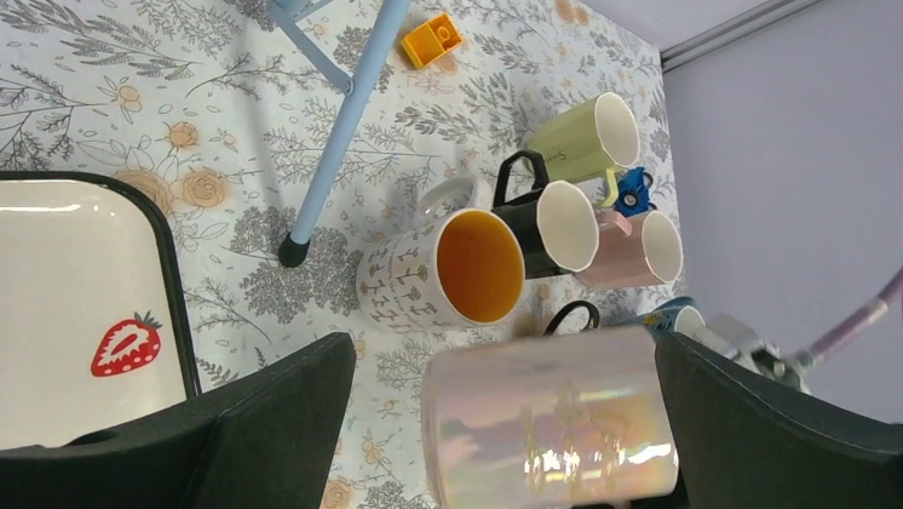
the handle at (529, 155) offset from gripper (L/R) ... 1.4 centimetres right
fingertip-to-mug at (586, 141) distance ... 41.9 centimetres
